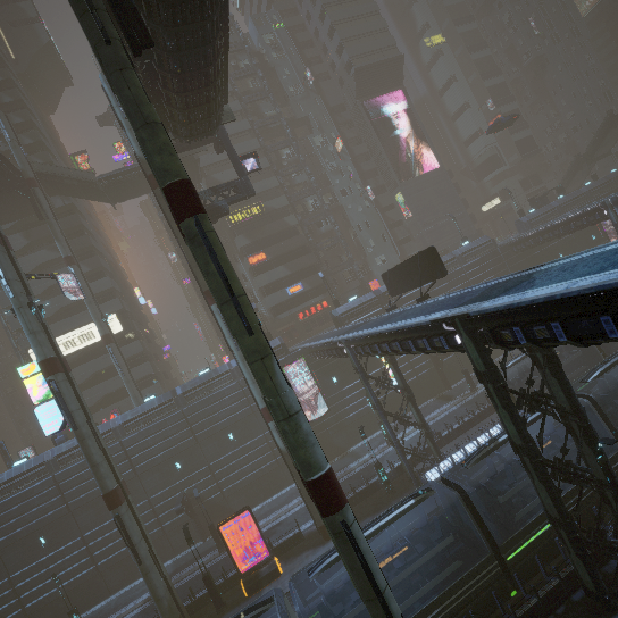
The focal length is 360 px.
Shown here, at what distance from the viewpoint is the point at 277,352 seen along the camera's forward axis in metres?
38.8

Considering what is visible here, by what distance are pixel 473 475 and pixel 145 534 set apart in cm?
2221

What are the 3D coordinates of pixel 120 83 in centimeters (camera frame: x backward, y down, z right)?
(-1028, -628, -525)

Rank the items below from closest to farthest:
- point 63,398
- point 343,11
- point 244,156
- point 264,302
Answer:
point 63,398
point 244,156
point 264,302
point 343,11

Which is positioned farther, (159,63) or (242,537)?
(242,537)

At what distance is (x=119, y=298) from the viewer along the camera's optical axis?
164ft

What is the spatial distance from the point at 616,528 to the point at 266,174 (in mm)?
50059

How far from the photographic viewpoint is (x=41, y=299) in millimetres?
45731

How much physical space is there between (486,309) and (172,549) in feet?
121

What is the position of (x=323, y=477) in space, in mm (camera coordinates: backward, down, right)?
(-9845, 4612, 386)

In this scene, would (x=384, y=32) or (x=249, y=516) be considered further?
(x=384, y=32)

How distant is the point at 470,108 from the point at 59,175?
240ft

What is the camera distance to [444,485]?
16.3 metres

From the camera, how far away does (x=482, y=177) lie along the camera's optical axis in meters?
77.8

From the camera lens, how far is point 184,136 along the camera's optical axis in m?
23.2

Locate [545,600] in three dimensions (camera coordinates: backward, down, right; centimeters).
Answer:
(-1371, 1119, 908)

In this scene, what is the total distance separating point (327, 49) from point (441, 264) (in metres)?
54.1

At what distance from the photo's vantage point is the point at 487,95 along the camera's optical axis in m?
71.6

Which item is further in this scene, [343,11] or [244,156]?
[343,11]

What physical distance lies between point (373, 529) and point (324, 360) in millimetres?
24523

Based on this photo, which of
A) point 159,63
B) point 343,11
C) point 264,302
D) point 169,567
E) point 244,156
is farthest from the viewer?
point 343,11

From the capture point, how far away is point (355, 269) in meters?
53.4

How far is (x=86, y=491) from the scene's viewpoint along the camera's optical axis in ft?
107
